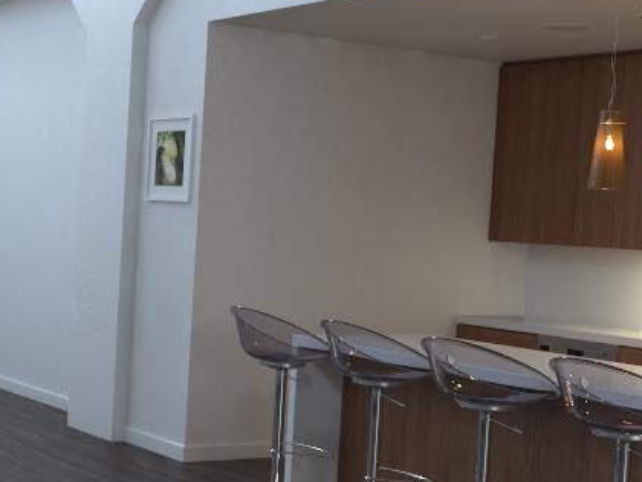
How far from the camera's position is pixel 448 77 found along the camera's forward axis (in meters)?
8.76

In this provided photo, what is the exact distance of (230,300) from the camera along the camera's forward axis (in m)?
7.83

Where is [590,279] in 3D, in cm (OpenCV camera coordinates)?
(168, 24, 881)

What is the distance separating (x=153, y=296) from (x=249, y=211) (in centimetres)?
78

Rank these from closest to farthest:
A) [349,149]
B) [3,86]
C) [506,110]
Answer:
[349,149], [506,110], [3,86]

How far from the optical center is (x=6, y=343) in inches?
400

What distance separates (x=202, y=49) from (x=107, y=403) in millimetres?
2240

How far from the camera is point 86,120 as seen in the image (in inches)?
338

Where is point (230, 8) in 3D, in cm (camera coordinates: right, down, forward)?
(-50, -128, 748)

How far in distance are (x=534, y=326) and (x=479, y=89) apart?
1.61 meters

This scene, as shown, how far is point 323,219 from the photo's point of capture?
323 inches

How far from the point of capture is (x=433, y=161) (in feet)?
28.6

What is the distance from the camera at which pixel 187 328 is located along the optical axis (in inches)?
303

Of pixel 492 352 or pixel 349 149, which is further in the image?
pixel 349 149

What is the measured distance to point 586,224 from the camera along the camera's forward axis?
8376 millimetres

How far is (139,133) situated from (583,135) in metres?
2.67

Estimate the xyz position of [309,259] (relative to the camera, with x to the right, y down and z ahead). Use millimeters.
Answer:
(-72, 110, 8155)

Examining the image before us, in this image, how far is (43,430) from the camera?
8386 mm

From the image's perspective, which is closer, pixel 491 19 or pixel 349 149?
pixel 491 19

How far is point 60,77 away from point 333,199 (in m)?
2.53

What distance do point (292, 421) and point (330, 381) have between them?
28 centimetres

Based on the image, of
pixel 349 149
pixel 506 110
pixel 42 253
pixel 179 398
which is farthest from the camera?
pixel 42 253

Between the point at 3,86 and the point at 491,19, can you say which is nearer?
the point at 491,19
